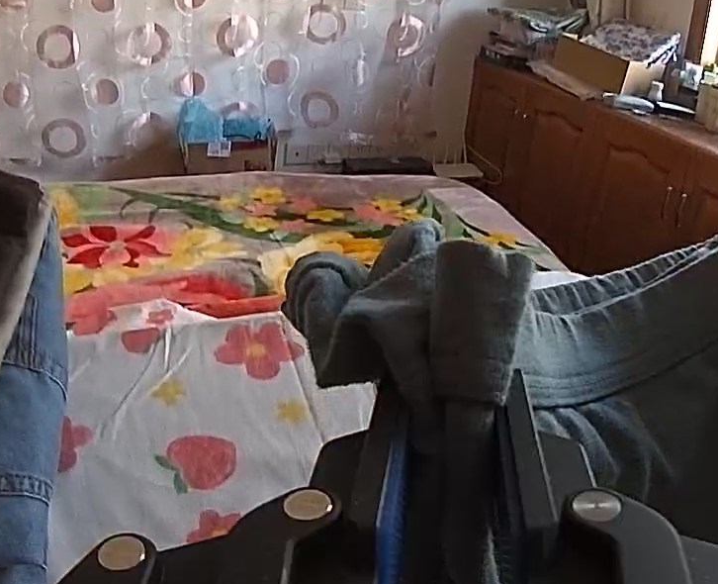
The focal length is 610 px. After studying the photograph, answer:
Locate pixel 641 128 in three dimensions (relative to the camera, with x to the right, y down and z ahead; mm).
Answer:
(795, -463, 1572)

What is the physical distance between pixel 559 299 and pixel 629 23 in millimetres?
2210

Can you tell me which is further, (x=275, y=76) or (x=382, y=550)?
(x=275, y=76)

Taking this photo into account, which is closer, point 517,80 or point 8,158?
point 8,158

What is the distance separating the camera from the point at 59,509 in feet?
1.018

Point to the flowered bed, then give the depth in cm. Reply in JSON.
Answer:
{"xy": [231, 368], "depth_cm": 44.0}

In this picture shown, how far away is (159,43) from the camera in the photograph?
1803mm

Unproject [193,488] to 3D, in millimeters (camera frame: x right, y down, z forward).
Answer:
(-100, 115, 341)

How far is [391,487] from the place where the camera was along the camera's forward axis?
86 mm

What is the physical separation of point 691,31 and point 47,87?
213.8 centimetres

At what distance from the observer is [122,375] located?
417mm

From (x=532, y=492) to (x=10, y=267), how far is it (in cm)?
32.3

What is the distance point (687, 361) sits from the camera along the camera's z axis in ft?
0.517

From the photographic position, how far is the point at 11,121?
173.1cm

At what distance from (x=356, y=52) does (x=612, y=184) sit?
38.67 inches

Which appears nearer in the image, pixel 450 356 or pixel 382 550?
pixel 382 550

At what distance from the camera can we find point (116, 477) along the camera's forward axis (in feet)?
1.110

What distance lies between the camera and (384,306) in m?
0.114

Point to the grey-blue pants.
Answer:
(676,398)
